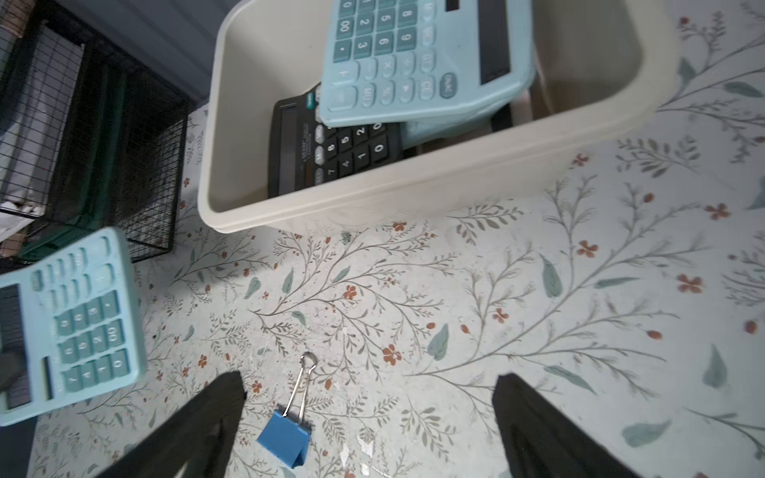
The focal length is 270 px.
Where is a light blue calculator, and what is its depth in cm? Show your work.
Location: (428, 63)
Edge pixels: (322, 72), (534, 72)
Size in the image = 534 - 322 = 212 px
True size ≈ 15.1 cm
Depth = focal length · true size / size in the image = 270 · 15.1 / 212 = 19.2 cm
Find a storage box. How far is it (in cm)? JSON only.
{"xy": [607, 44], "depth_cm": 13.7}
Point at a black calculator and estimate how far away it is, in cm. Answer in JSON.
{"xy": [317, 153], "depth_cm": 25.3}
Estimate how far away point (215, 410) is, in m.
0.077
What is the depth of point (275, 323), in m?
0.342
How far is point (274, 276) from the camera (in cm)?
36.0
